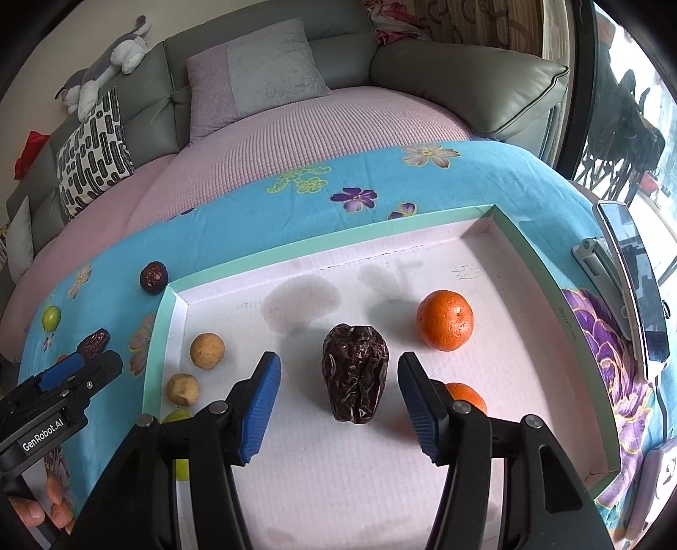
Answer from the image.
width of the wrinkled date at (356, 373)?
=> 35 millimetres
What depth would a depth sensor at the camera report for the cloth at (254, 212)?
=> 273 millimetres
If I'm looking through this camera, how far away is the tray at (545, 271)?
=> 138 millimetres
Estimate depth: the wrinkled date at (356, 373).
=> 128 millimetres
